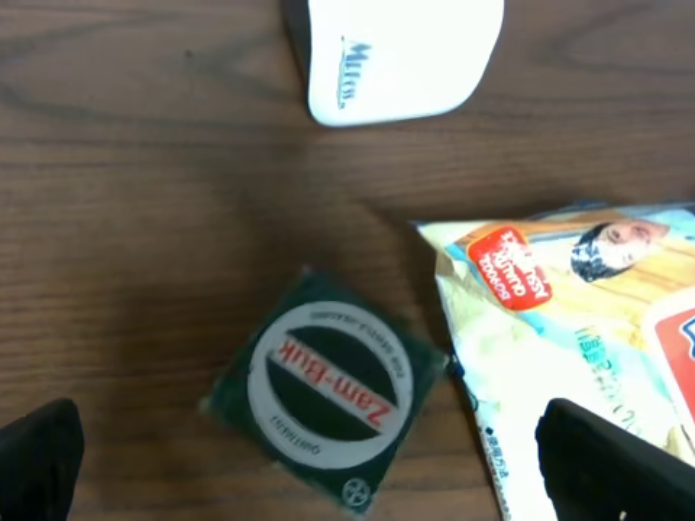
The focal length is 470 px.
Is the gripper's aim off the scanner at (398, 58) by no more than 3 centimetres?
No.

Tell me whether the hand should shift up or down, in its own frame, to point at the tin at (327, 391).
down

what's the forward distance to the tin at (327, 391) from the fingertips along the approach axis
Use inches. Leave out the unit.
2.0

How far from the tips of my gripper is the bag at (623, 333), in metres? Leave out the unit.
0.117

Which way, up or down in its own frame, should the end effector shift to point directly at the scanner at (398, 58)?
up

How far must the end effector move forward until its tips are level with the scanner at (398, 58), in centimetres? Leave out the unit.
15.1

